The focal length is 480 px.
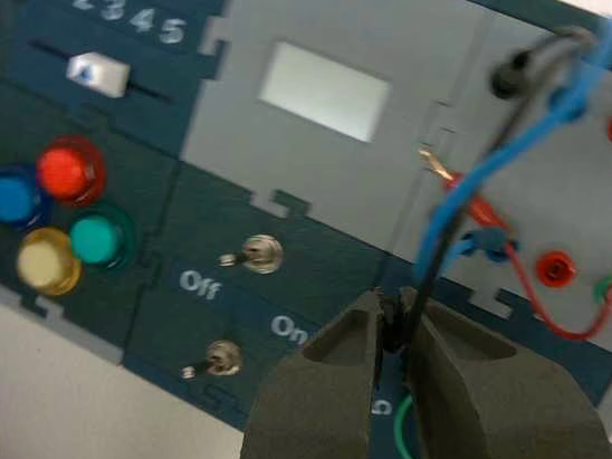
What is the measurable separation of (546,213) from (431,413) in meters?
0.100

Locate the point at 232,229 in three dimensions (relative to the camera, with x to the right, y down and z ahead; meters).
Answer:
(-0.031, 0.000, 0.213)

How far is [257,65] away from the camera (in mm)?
196

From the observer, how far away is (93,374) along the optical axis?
368 mm

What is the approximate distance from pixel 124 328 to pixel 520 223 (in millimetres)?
188

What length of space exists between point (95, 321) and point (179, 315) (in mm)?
47

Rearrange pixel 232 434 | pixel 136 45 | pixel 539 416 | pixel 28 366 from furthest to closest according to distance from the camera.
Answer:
pixel 28 366 → pixel 232 434 → pixel 136 45 → pixel 539 416

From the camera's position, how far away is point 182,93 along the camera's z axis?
209mm

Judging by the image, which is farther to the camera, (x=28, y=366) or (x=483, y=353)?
(x=28, y=366)

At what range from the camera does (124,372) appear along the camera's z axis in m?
0.358

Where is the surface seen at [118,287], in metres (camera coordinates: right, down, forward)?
(-0.088, 0.027, 0.238)

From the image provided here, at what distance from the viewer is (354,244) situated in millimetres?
196

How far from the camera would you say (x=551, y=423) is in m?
0.068

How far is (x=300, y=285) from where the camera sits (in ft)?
0.678

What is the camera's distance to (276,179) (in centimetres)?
20.2

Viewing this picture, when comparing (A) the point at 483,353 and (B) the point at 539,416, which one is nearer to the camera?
(B) the point at 539,416

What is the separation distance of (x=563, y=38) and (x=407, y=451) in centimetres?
16.4

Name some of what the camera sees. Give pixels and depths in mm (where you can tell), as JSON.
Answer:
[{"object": "black wire", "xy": [468, 201]}, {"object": "red socket", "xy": [555, 267], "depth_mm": 170}, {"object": "display", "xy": [326, 92], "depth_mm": 189}]
